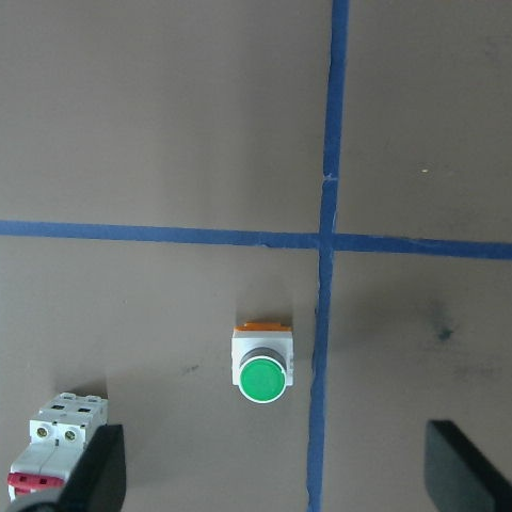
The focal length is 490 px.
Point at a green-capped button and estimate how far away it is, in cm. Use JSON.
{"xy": [264, 379], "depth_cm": 26.9}
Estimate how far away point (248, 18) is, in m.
0.296
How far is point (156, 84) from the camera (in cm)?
30.6
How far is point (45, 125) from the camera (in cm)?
31.5
